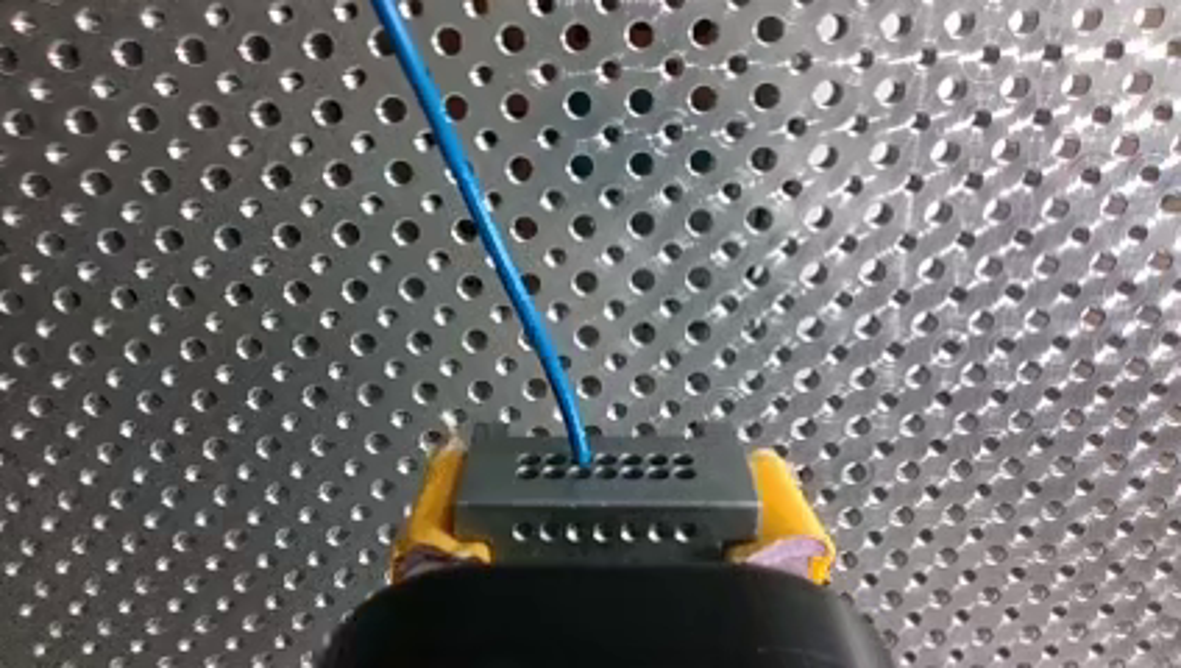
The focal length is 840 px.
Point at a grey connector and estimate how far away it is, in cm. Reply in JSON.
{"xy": [605, 482], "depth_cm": 11.6}
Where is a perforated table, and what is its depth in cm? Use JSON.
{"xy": [903, 279], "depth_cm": 29.5}
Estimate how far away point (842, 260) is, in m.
0.292
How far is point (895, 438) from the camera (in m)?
0.319
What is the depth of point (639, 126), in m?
0.275
